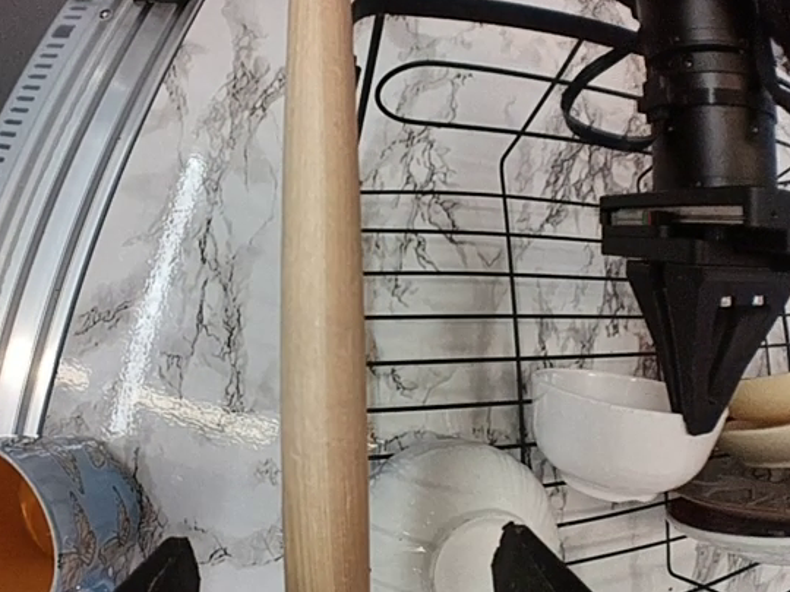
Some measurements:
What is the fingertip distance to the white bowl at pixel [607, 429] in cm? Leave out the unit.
15.3
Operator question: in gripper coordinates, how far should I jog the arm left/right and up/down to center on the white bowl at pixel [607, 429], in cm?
11.6 right, then 4.6 down
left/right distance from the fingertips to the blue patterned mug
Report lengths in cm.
19.0 left
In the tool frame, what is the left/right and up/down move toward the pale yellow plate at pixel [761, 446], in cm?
20.2 right, then 5.0 down
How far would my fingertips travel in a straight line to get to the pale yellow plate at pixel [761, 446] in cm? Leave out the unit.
21.9
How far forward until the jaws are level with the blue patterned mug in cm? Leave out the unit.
9.9
